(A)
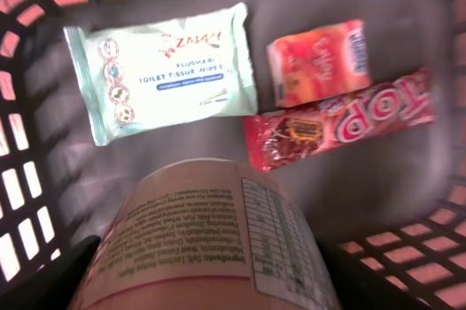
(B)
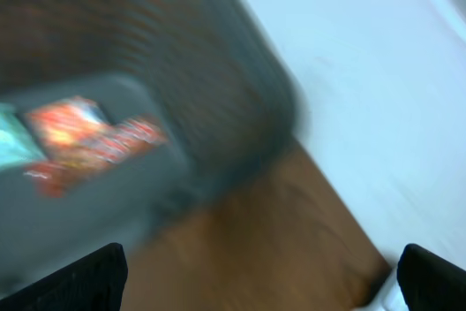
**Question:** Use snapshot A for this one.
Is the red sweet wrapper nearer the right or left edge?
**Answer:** Right

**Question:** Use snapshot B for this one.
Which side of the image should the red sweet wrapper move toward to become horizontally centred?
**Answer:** Right

